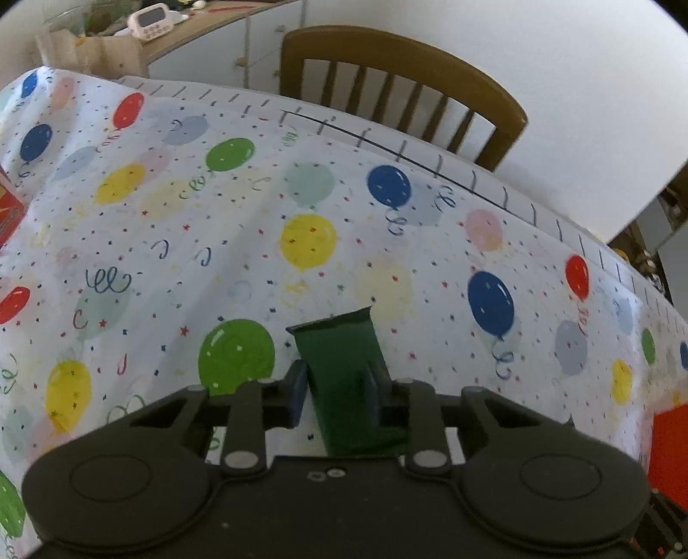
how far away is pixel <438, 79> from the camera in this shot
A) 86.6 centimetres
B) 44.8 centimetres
B

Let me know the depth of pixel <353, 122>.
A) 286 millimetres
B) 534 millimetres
A

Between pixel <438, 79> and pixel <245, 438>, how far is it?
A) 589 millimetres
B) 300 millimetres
A

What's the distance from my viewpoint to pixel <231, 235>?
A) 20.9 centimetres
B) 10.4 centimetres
A

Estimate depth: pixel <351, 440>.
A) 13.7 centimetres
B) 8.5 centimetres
A

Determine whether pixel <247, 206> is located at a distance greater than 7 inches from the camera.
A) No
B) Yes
B

